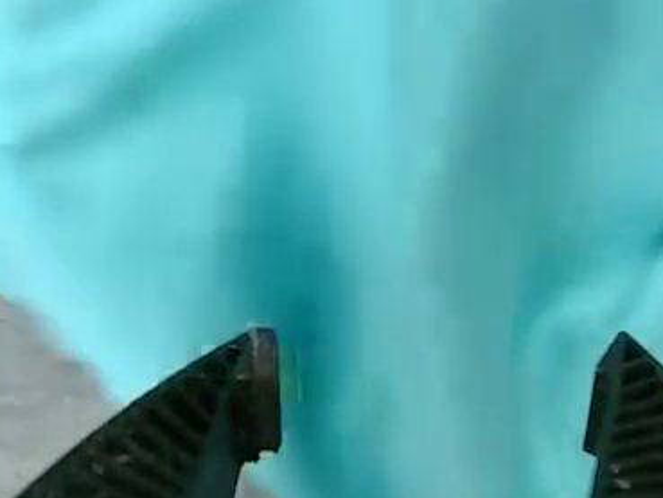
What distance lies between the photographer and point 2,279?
20.0cm

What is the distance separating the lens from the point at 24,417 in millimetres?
201

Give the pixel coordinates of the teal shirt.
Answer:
(367, 105)

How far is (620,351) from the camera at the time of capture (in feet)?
0.400

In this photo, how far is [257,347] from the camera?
127 millimetres

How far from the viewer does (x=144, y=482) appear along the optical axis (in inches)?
3.78

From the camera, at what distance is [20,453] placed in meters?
0.200

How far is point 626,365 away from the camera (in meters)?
0.118

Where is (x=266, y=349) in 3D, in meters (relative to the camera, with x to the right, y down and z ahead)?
(-0.010, 0.016, 0.128)

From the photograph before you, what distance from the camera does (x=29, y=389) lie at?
0.203 meters
